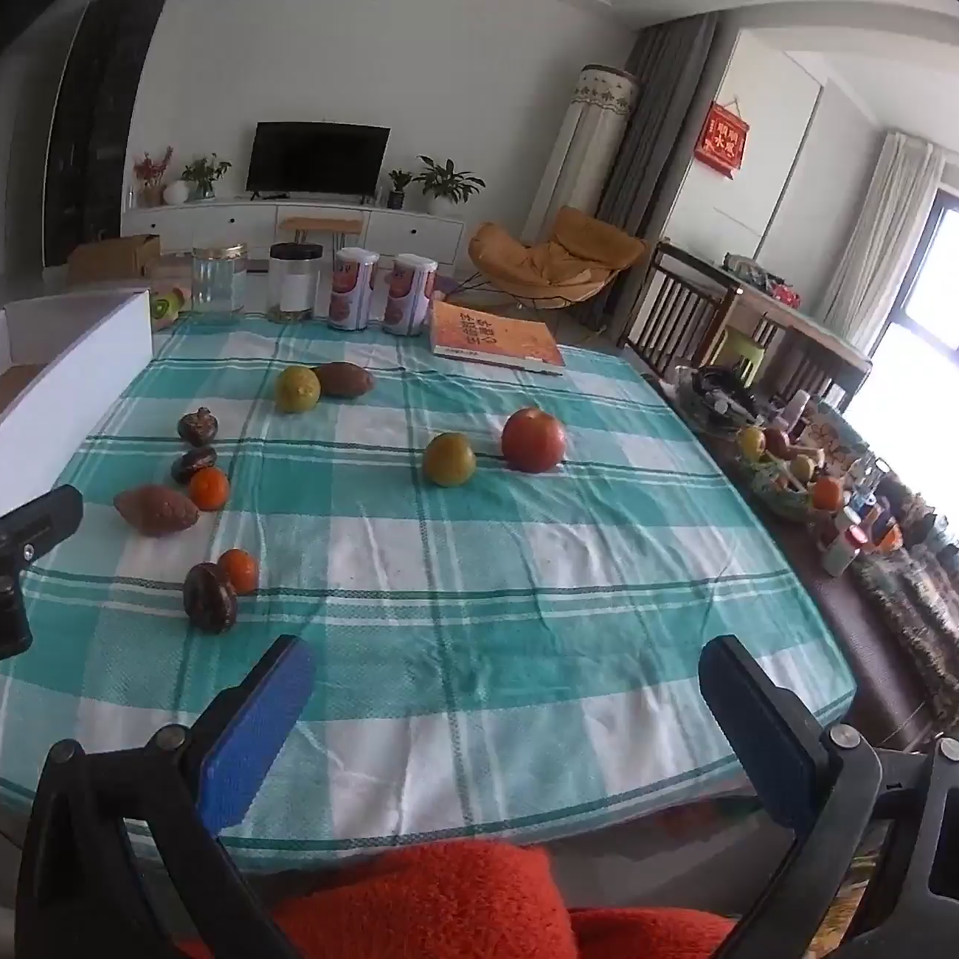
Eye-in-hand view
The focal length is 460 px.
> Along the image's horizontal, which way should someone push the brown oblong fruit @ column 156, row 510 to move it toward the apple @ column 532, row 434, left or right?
right
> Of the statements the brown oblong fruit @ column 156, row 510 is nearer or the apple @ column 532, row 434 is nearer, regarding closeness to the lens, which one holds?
the brown oblong fruit is nearer
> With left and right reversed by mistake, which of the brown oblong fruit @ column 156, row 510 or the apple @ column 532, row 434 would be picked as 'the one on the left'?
the apple
